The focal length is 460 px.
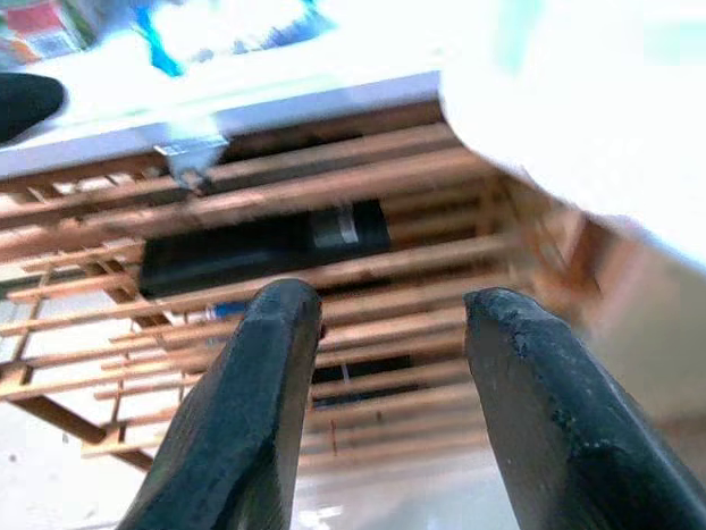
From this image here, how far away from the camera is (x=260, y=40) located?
289mm

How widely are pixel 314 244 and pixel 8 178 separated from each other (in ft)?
0.793

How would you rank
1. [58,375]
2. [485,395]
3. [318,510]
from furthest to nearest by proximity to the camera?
1. [318,510]
2. [58,375]
3. [485,395]

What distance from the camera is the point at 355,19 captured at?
291mm

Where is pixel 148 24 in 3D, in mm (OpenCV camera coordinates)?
(-141, -165, 311)

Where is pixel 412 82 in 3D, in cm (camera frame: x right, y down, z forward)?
(3.8, -11.6, 28.9)

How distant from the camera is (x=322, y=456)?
0.835 meters

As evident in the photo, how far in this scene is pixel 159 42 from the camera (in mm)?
298

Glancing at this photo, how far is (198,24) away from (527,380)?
323mm

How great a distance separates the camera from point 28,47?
0.324 m

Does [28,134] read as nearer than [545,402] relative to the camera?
No

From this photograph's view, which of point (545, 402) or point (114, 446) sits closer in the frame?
point (545, 402)

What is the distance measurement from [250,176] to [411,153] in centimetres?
10.5

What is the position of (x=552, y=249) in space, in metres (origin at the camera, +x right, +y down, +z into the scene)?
(0.182, -0.015, 0.419)

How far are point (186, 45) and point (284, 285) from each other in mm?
268

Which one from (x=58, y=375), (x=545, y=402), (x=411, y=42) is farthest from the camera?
(x=58, y=375)

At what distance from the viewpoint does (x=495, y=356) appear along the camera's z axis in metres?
0.084

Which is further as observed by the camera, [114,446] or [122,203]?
[114,446]

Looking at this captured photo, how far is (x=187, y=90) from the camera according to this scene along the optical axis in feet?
0.920

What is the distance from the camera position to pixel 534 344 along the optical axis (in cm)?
7.0

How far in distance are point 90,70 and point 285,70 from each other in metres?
0.141

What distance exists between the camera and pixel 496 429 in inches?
3.43

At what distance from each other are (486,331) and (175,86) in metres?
0.267
